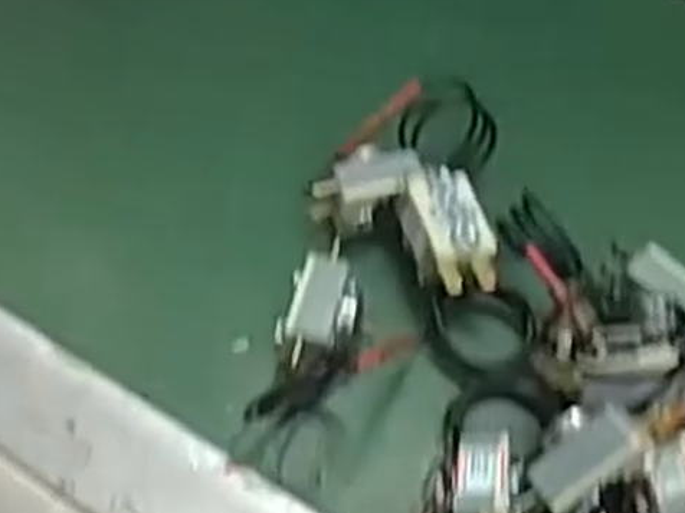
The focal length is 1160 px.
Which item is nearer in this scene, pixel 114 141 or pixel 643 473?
pixel 643 473

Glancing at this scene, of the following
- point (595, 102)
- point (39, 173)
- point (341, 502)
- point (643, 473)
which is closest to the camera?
point (643, 473)

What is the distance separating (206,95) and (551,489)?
0.341 metres

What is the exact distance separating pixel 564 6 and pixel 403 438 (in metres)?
0.299

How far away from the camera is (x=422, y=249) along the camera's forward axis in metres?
0.462

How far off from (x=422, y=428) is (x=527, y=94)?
0.896 feet

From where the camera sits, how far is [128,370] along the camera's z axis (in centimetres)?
58.5

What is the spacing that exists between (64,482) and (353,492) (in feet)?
0.378

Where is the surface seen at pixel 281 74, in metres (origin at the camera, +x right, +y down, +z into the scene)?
(-0.036, -0.106, 0.672)

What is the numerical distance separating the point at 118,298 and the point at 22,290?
53mm

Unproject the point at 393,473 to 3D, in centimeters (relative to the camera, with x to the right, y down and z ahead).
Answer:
(2.0, 8.6, 46.2)

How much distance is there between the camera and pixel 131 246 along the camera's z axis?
0.610 metres

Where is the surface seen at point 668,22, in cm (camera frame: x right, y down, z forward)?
(17.3, -12.5, 63.3)

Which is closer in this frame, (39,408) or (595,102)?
(39,408)

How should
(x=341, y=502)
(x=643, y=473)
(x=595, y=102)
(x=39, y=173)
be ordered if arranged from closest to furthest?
(x=643, y=473)
(x=341, y=502)
(x=39, y=173)
(x=595, y=102)

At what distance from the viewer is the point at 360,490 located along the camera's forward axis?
0.461m

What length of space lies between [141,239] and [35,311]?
0.253ft

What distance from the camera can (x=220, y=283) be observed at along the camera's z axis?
2.070ft

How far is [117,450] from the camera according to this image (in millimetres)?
430

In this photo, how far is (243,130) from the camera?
66.6 centimetres

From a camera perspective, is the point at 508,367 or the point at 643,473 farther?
the point at 508,367

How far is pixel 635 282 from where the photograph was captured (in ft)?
1.519

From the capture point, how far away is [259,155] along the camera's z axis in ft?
2.178
